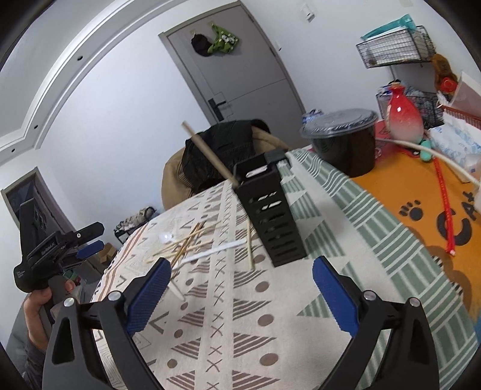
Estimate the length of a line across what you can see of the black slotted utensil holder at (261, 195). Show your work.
Actual size ≈ 14.2 cm
Edges: (257, 155), (278, 265)
Size in the image = sqrt((278 - 257)^2 + (265 - 155)^2) = 112 px
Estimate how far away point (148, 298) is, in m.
0.08
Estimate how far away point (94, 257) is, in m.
2.08
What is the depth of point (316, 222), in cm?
25.6
